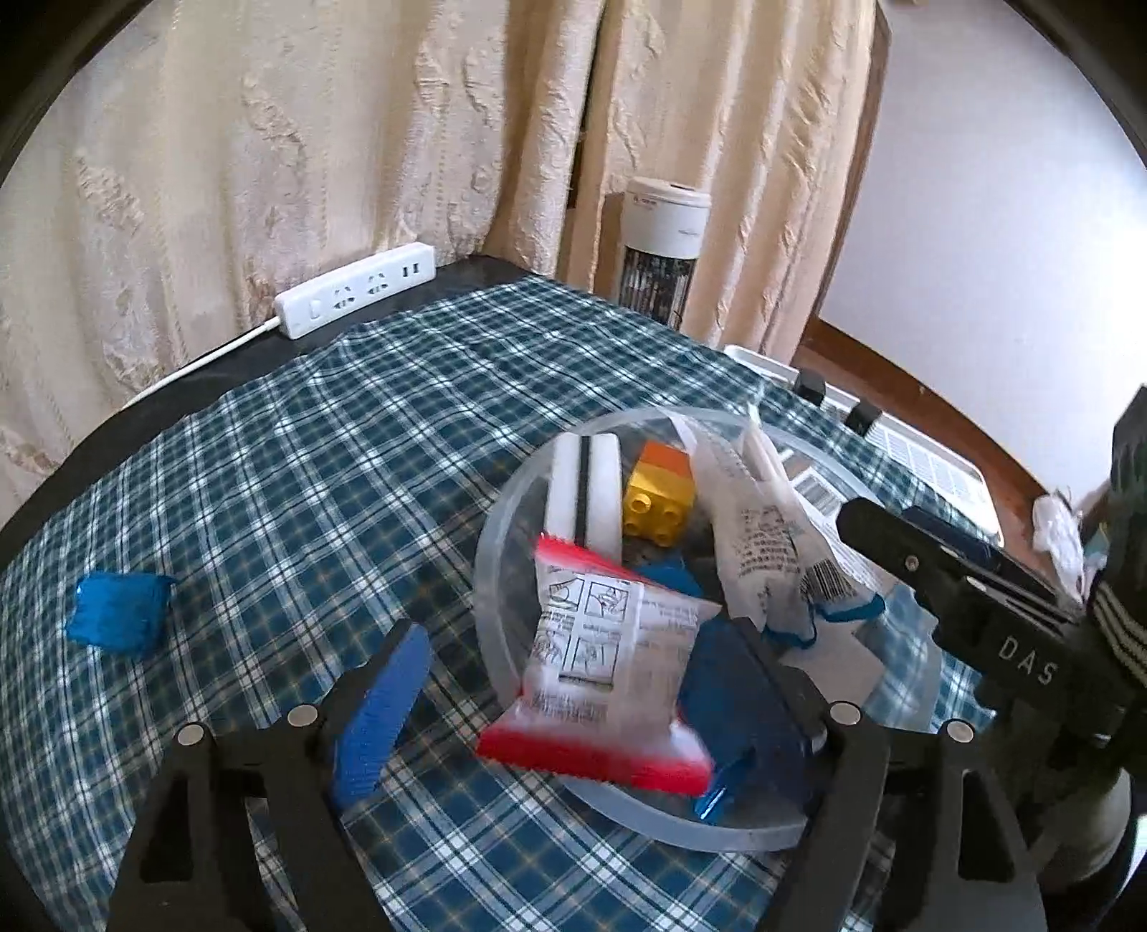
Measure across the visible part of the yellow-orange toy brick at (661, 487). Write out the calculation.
Real size ≈ 4.8 cm
Opposite edges: (645, 538), (675, 448)
Apparent size = √((675 − 645)² + (538 − 448)²) = 95 px
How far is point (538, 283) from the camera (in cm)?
44.0
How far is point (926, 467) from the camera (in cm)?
52.4
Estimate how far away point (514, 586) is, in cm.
16.4
